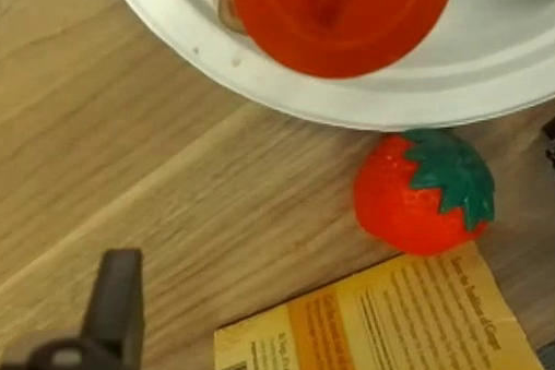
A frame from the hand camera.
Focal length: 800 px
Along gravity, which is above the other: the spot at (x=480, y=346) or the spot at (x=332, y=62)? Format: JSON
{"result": "spot at (x=332, y=62)"}
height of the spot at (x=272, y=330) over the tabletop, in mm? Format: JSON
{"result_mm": 15}
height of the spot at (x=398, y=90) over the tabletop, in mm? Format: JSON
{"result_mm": 17}
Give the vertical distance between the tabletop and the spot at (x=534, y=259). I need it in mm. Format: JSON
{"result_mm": 0}
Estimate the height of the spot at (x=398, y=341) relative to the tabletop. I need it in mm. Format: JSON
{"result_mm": 45}
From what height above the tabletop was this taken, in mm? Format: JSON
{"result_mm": 259}
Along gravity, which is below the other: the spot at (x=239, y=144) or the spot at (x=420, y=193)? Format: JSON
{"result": "spot at (x=239, y=144)"}
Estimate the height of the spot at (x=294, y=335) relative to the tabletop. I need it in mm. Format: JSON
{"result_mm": 23}
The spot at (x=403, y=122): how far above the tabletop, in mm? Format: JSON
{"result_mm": 18}
